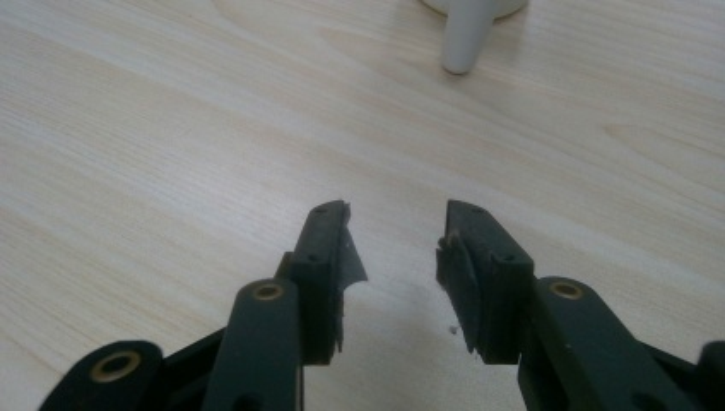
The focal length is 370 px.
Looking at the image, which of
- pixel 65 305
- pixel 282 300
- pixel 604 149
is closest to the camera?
pixel 282 300

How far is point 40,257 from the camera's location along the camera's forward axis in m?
0.147

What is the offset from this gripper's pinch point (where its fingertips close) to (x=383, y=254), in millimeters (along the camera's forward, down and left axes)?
(35, 13, 0)

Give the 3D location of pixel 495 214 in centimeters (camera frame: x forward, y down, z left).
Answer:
(15.3, 0.4, -5.5)

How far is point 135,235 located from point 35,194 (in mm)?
52

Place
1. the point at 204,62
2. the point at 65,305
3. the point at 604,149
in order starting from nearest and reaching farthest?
1. the point at 65,305
2. the point at 604,149
3. the point at 204,62

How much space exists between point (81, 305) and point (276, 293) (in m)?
0.116

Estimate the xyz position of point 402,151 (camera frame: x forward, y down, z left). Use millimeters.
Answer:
(167, -24, -18)

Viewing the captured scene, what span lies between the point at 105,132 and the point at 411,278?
0.508 ft

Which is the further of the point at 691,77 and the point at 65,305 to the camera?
the point at 691,77

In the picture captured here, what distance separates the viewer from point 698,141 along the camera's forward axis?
0.167m

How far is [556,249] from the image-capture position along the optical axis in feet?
0.482

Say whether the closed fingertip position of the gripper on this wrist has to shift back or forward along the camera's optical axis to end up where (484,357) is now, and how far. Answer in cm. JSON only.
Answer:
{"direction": "back", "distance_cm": 3.5}

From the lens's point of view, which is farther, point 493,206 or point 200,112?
point 200,112

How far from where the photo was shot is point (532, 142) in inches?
6.60

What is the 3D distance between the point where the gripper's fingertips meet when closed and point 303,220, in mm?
53

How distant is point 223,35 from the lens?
0.650 ft

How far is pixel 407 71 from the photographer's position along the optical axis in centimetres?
18.6

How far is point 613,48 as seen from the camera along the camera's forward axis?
192 mm

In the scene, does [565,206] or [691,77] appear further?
[691,77]

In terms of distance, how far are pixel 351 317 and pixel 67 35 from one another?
8.38 inches

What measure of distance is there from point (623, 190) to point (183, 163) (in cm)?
19.1

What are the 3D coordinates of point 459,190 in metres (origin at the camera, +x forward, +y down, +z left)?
(0.158, -0.006, -0.041)

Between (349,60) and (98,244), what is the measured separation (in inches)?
5.53

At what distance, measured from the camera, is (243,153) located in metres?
0.167

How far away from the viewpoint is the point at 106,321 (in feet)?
0.450

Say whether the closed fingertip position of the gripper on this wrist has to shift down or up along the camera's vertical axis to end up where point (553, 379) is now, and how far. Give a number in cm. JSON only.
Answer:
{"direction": "down", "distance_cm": 2.4}
